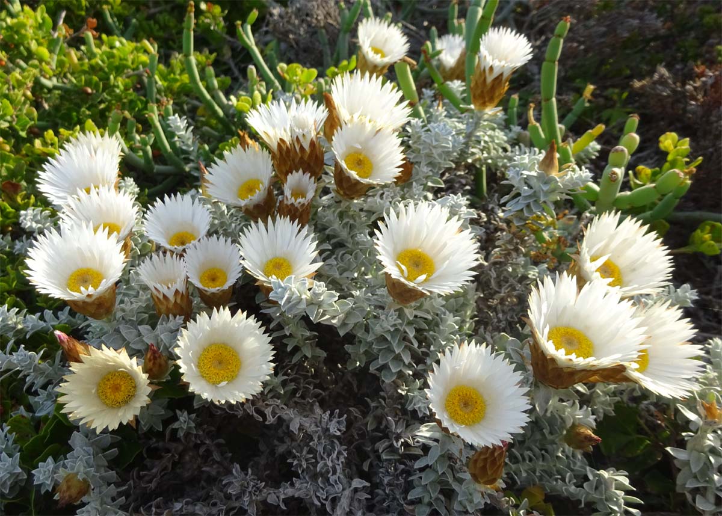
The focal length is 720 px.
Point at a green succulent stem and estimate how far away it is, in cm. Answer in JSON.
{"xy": [552, 83], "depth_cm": 28.4}
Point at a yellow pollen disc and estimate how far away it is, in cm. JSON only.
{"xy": [571, 341], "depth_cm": 20.8}
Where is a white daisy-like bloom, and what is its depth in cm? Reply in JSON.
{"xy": [585, 324], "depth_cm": 20.8}
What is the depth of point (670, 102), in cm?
34.5
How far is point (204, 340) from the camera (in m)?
0.210
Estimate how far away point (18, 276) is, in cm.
26.5
